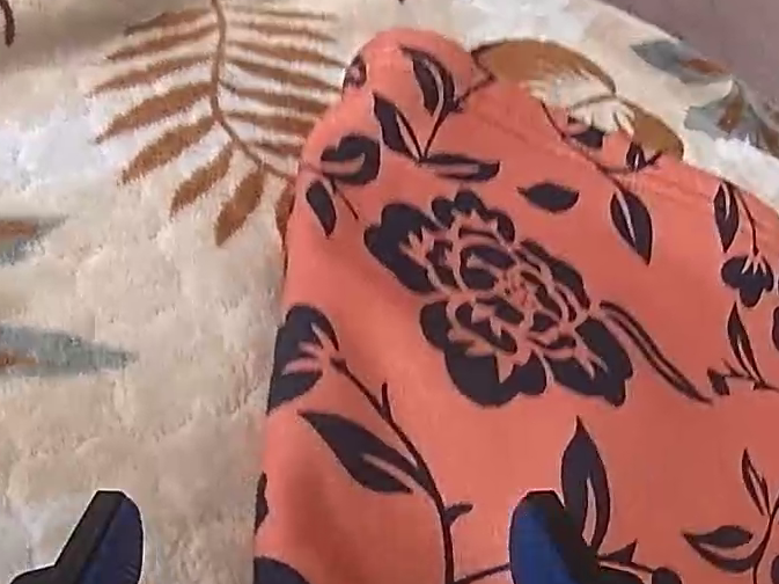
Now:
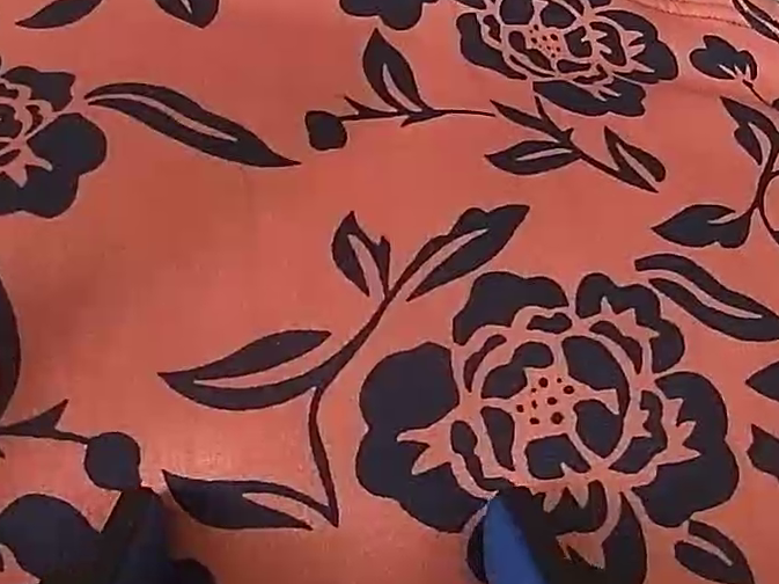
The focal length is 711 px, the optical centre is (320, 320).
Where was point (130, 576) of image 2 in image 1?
on the gripper
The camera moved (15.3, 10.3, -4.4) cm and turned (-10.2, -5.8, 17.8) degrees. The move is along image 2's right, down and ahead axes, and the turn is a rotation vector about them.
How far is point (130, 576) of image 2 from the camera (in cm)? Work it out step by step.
In image 1: it moves with the camera, so can't triangulate
Depth ≈ 9.3 cm
